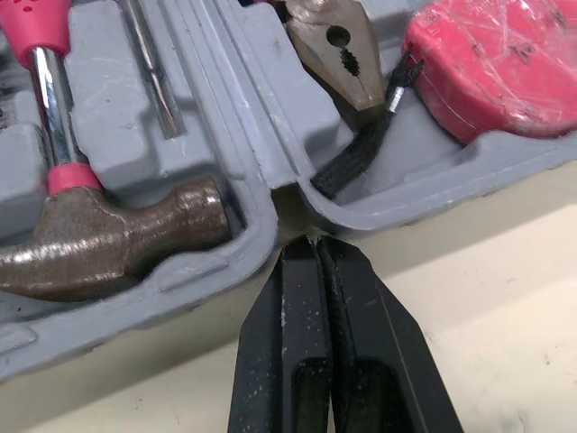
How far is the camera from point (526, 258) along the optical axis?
0.105 m

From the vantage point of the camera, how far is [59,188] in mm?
89

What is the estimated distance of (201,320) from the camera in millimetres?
97

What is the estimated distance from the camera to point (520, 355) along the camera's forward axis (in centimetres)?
9.5

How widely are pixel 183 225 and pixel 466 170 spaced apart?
73 mm

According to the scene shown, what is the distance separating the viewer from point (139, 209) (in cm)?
8.8

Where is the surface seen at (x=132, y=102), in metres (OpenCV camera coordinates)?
(-0.043, -0.032, 0.097)

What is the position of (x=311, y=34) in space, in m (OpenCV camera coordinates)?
(0.007, -0.057, 0.108)

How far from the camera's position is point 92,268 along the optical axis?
80 millimetres

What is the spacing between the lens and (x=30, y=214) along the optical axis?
3.61 inches

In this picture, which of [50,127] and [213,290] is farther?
[50,127]

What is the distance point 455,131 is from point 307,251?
0.062m

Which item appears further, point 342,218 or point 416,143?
point 416,143

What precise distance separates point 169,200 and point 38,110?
5.4 centimetres

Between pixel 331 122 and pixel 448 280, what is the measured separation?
5.7 cm

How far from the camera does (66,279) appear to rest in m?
0.079

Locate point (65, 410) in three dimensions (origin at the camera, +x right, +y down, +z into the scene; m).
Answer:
(-0.057, 0.049, 0.089)

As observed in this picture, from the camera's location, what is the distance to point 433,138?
0.367 ft

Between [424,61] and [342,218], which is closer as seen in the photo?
[342,218]

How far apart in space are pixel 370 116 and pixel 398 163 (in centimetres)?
1.8

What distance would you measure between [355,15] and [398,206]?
0.068 meters
